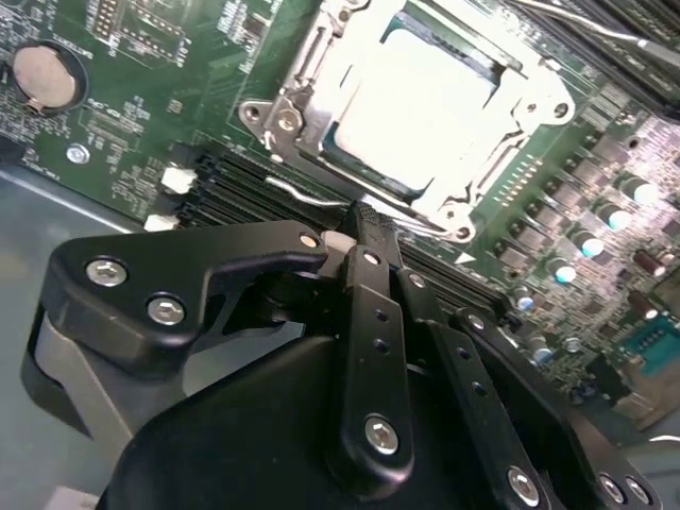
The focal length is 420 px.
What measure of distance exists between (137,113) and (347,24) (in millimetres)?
82

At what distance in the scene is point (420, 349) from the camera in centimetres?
9.9

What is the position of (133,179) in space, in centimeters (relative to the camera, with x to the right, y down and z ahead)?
(-8.0, -2.9, 16.5)

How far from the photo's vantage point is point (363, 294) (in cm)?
9.7

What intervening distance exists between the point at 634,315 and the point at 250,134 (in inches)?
7.39

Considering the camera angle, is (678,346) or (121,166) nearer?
(121,166)

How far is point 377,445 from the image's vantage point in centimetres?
6.1

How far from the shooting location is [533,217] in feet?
0.537

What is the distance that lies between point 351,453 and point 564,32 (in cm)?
14.5

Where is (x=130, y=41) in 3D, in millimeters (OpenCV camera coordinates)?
(-70, -71, 141)

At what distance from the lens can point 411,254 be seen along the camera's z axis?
0.176 meters

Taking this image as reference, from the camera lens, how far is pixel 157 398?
2.59 inches

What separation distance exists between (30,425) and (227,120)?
0.700 ft

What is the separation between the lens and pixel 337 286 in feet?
0.361

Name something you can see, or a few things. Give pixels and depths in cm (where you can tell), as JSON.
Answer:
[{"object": "cpu", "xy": [426, 90], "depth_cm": 13.9}, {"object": "cover", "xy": [299, 107], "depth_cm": 14.5}, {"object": "thin wire lever", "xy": [303, 196]}]

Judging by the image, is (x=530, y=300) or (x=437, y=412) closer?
(x=437, y=412)

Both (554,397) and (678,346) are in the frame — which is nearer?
(554,397)

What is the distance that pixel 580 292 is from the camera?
18.7cm
